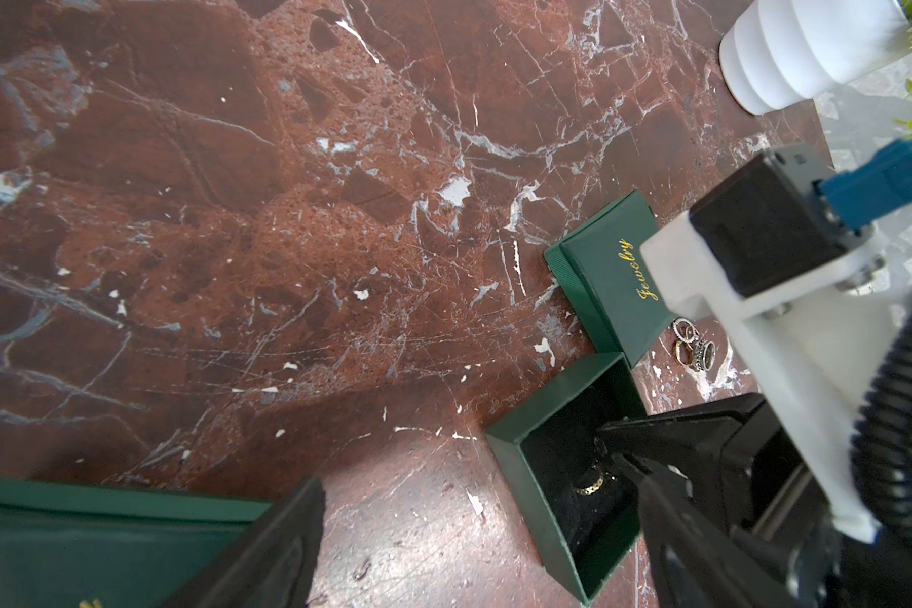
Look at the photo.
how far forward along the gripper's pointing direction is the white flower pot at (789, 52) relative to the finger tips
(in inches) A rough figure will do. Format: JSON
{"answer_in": 12}

